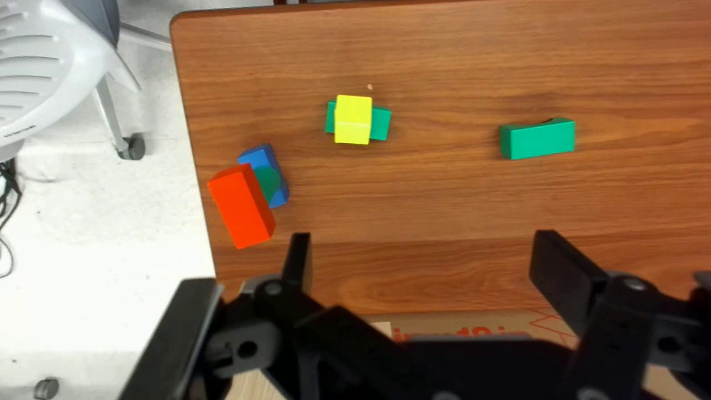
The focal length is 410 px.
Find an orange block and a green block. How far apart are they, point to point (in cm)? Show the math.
Orange block: pixel (233, 185), depth: about 30.5 cm
Green block: pixel (529, 140), depth: about 37.8 cm
Difference in the image plane: about 25.6 cm
Depth difference = 37.8 - 30.5 = 7.3 cm
Distance = sqrt(difference in the image plane^2 + depth difference^2) = sqrt(25.6^2 + 7.3^2) = 26.6 cm
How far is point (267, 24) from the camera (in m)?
0.375
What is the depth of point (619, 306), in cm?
10.0
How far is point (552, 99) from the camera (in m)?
0.394
